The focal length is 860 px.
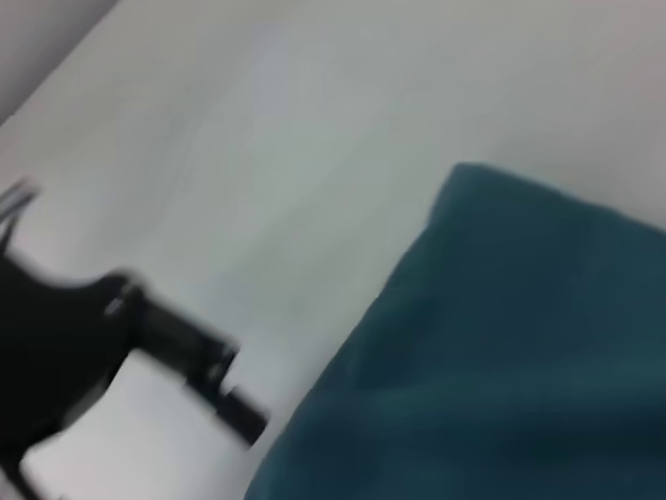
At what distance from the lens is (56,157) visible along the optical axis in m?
0.66

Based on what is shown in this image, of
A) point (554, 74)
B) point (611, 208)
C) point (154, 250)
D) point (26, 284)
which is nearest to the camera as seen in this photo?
point (26, 284)

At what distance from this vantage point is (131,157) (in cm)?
60.3

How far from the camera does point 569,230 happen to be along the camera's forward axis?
0.37 metres

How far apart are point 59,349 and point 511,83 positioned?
10.64 inches

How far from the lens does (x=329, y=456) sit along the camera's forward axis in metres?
0.36

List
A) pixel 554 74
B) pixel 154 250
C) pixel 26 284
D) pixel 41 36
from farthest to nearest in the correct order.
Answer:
pixel 41 36 → pixel 154 250 → pixel 554 74 → pixel 26 284

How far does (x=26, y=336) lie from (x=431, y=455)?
15.9cm

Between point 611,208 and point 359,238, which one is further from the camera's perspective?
point 359,238

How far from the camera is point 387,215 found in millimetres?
435

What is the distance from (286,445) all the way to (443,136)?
0.18 metres

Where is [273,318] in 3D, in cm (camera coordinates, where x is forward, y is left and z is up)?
(43.4, 3.0, -3.5)

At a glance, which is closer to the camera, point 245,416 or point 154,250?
point 245,416

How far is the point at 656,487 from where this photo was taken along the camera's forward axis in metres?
0.29

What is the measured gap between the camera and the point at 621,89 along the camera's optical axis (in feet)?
1.33

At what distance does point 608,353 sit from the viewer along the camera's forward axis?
0.33 meters

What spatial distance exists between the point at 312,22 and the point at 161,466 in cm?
31.0

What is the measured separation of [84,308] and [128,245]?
26.0 cm

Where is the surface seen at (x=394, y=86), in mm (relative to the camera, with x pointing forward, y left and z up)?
(490, -35, 92)

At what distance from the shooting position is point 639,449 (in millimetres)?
300

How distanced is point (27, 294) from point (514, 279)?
7.70 inches

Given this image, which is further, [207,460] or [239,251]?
[239,251]

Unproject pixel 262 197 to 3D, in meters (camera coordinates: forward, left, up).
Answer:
(0.497, 0.041, 0.030)
